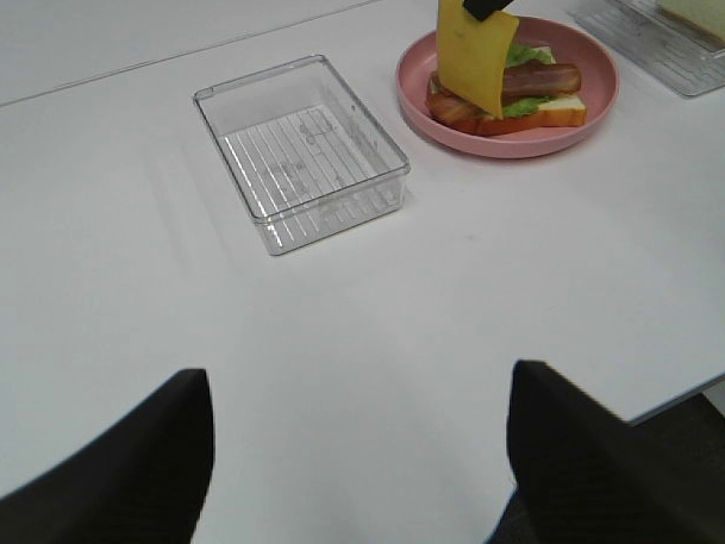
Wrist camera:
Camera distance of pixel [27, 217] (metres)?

~0.518 m

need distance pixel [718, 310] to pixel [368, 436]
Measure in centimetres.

~26.2 cm

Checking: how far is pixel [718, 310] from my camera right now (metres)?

~0.421 m

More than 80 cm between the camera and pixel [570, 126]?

Nope

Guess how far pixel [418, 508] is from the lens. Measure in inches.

~13.7 in

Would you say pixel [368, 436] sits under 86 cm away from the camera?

Yep

